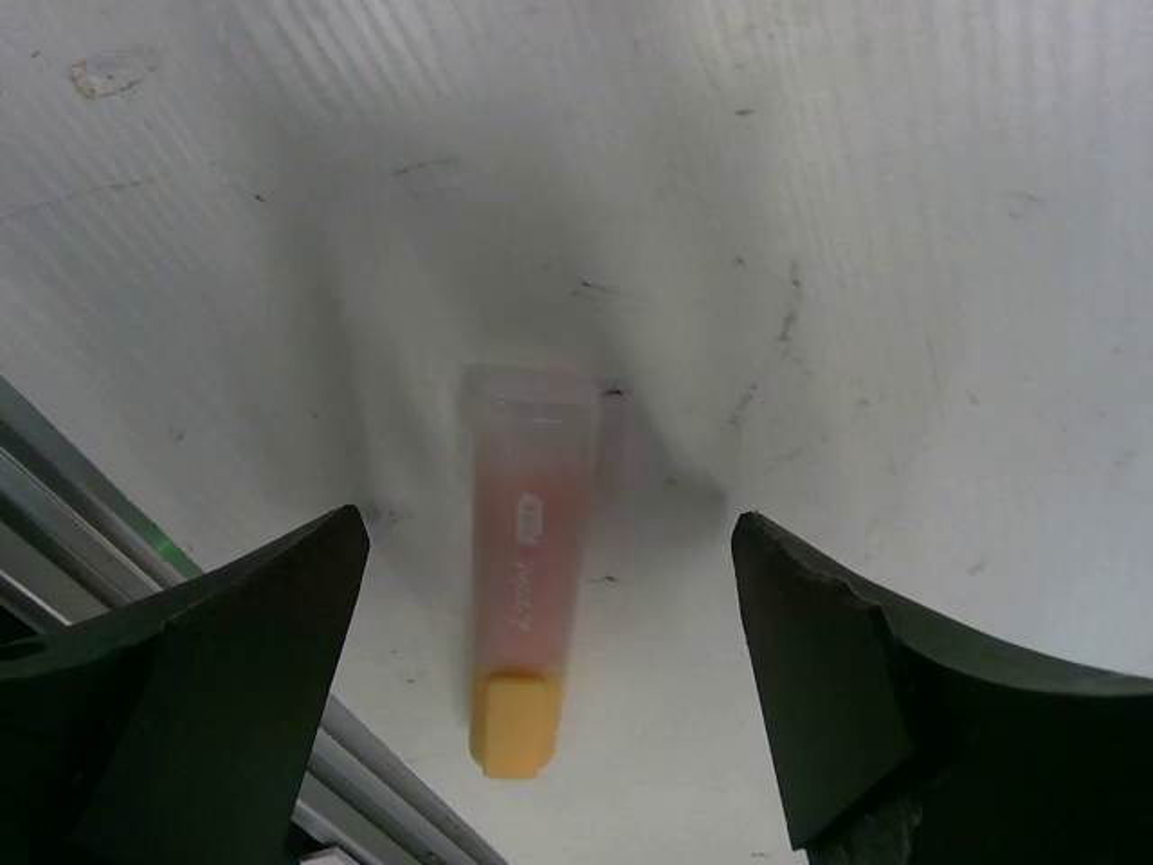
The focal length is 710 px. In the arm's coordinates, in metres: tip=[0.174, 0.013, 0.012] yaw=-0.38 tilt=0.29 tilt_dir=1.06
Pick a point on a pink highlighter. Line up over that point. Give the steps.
Pink highlighter: pixel (523, 577)
Going straight down, the gripper lands at: (547, 521)
Error right in the picture ≈ -0.005 m
Error up in the picture ≈ -0.011 m
Picture right, in the arm's axes = (cos(yaw), sin(yaw)) = (cos(-0.38), sin(-0.38)) = (0.929, -0.371)
Picture up, in the arm's axes = (-sin(yaw), cos(yaw)) = (0.371, 0.929)
Move = error right × picture right + error up × picture up = -0.005 × (0.929, -0.371) + (-0.011) × (0.371, 0.929) = (-0.009, -0.008) m
New position = tip + move = (0.174, 0.013) + (-0.009, -0.008) = (0.165, 0.005) m
Length of the move = √((-0.009)² + (-0.008)²) = 0.012 m
Already lined up (within 0.02 m)? 0.012 < 0.02, so yes
